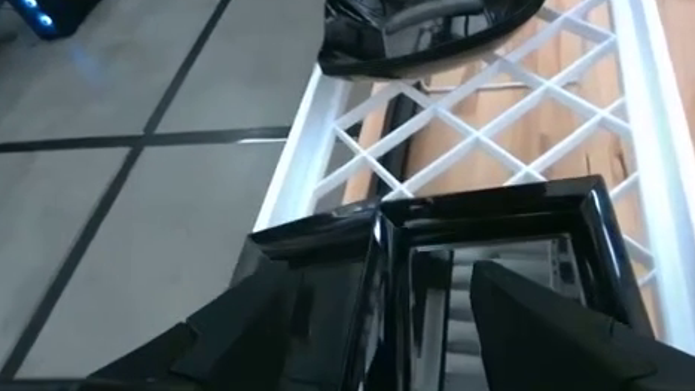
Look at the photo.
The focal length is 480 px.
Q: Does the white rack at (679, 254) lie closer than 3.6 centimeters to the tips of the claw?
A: No
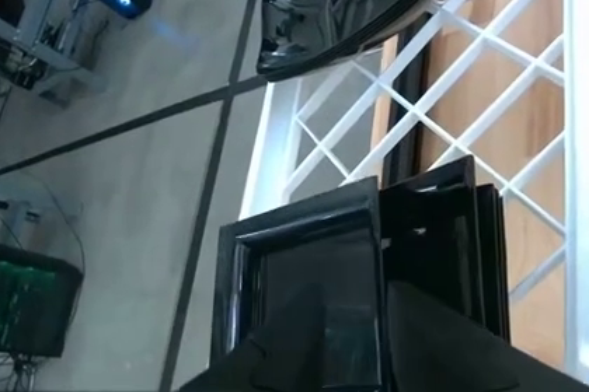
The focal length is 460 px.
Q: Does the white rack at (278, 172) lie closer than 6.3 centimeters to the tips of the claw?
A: No
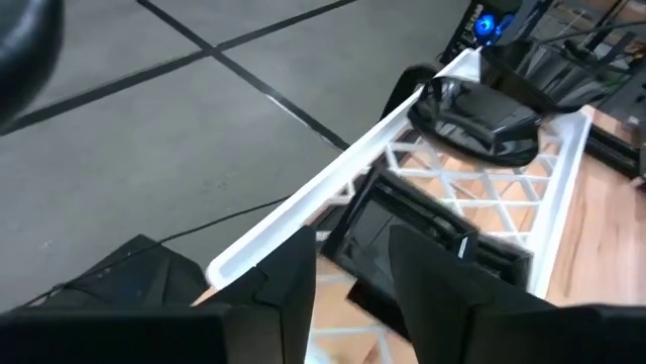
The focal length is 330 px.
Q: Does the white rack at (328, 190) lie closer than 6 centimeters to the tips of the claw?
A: No
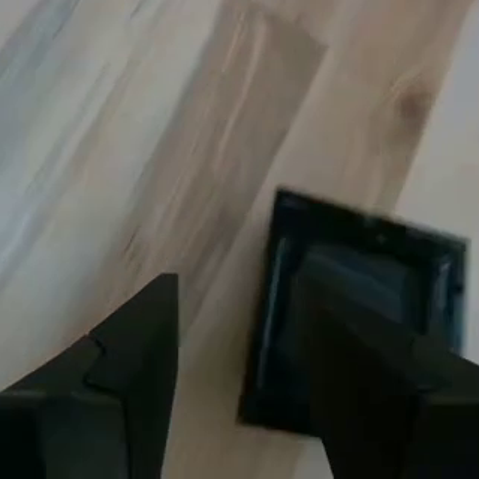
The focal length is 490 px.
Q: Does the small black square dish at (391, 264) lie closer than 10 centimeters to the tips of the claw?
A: Yes
